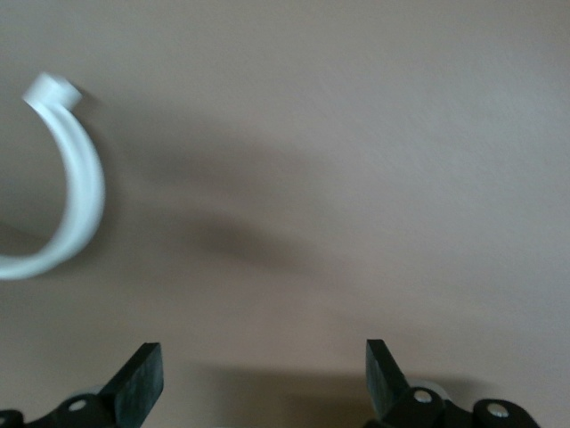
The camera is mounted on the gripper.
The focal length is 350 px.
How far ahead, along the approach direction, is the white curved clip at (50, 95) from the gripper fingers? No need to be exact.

Approximately 0.10m.

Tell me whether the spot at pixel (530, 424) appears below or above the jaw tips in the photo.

Below.

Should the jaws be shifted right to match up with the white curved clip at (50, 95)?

No.

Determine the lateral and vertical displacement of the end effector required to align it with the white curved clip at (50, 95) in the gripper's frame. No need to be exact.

Left 0.17m, then up 0.14m.

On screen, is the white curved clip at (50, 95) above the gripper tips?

Yes.

